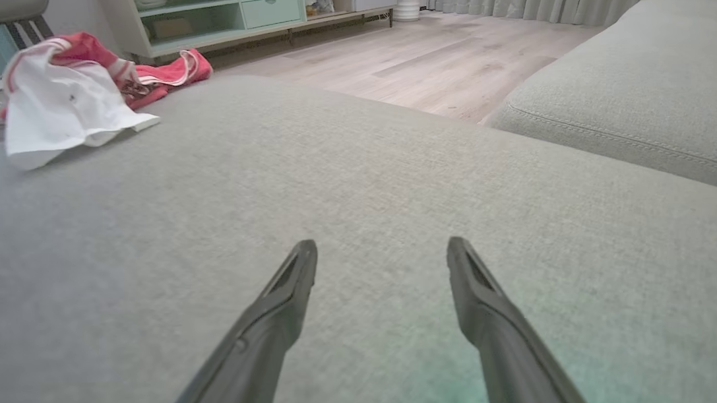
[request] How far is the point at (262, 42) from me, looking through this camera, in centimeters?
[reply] The camera is 245.9 cm from the point at (262, 42).
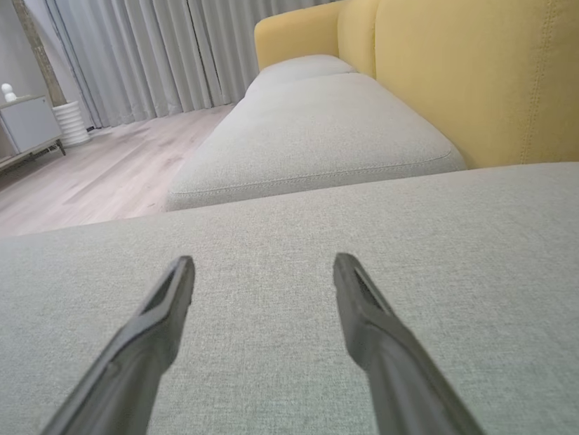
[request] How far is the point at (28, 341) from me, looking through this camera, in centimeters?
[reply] The camera is 24.3 cm from the point at (28, 341).
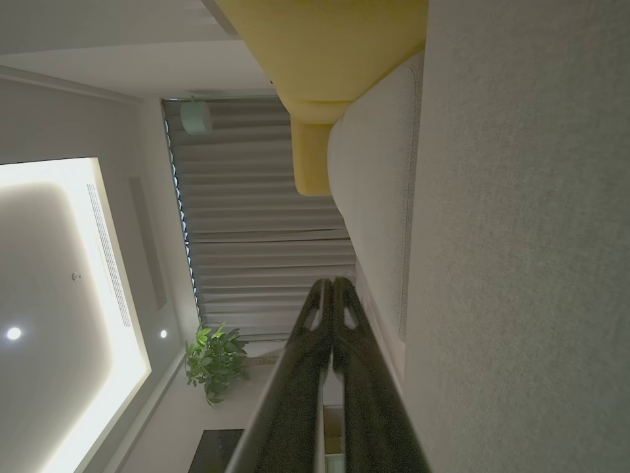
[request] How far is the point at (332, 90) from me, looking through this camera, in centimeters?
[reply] The camera is 118.2 cm from the point at (332, 90).
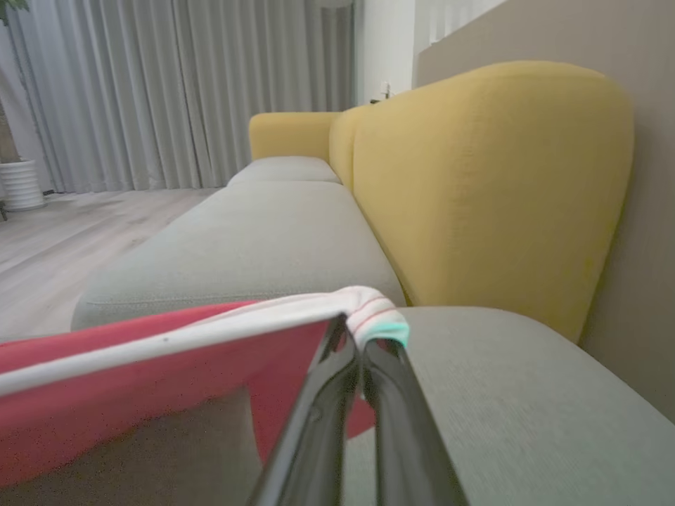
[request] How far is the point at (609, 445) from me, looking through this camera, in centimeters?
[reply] The camera is 22.7 cm from the point at (609, 445).
